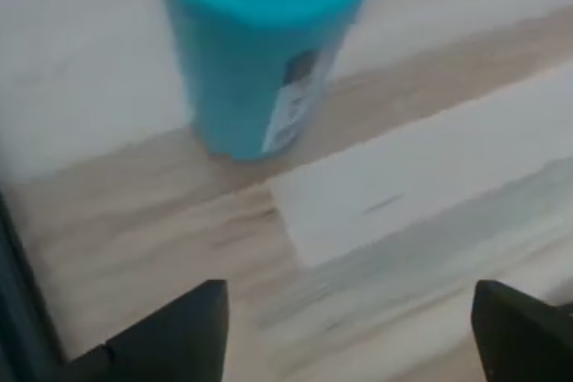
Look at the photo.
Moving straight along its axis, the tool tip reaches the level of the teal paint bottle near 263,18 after 0.8cm.
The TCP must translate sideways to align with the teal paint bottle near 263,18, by 2.0cm to the left.
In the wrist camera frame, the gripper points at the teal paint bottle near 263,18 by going up.
